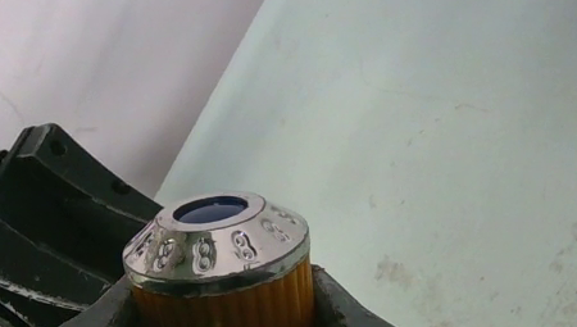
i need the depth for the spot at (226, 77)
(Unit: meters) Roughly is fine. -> 0.75 meters
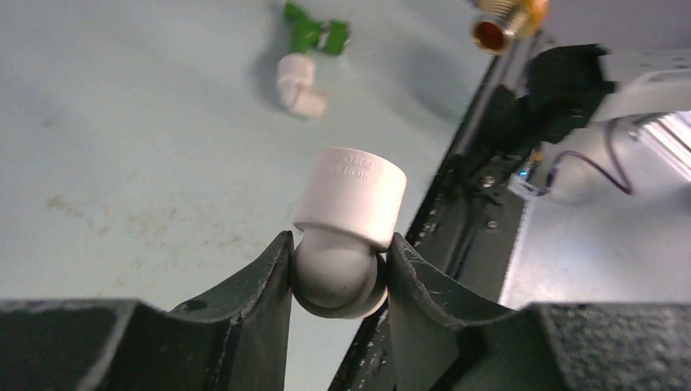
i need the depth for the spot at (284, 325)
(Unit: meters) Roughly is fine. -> 0.11 meters
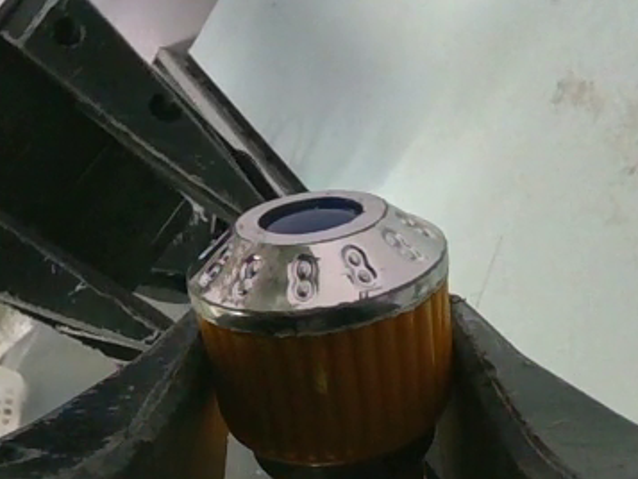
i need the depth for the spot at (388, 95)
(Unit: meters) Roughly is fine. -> 0.54 meters
